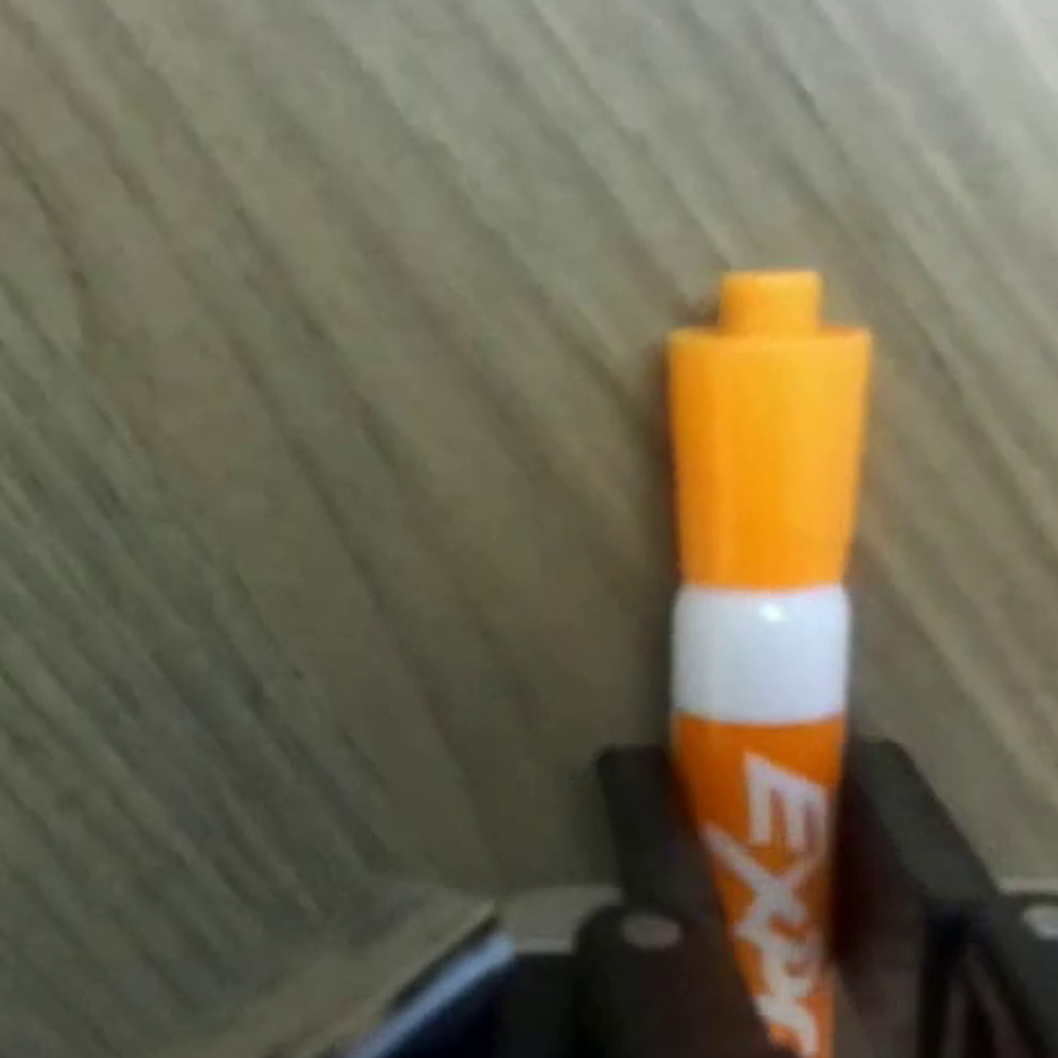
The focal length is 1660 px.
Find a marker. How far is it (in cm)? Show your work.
Location: (766, 368)
Edges: (673, 681), (848, 681)
Size in pixels = 848 - 673 = 175 px
Real size ~ 1.7 cm
Distance = focal length * real size / size in pixels = 1660 * 1.7 / 175 = 16.1 cm
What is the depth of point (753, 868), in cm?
16.2
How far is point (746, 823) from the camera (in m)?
0.162
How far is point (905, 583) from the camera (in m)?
0.167
